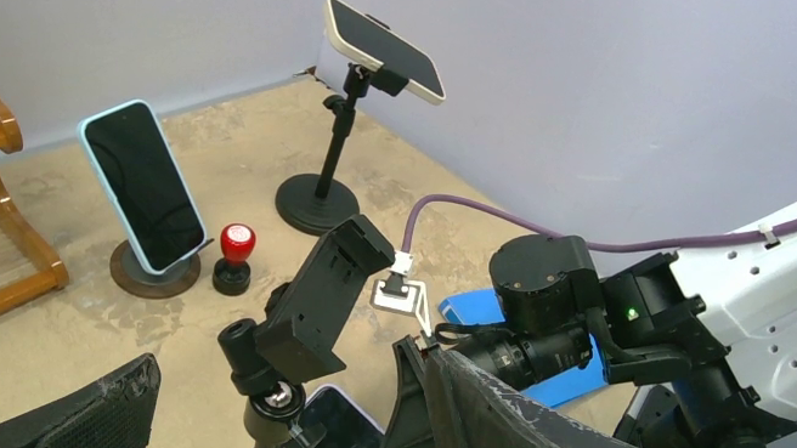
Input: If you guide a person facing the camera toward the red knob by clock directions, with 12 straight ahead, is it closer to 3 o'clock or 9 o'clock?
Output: 3 o'clock
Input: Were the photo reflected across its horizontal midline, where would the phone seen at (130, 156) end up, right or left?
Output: Left
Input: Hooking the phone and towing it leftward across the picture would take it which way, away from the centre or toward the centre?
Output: Away from the centre
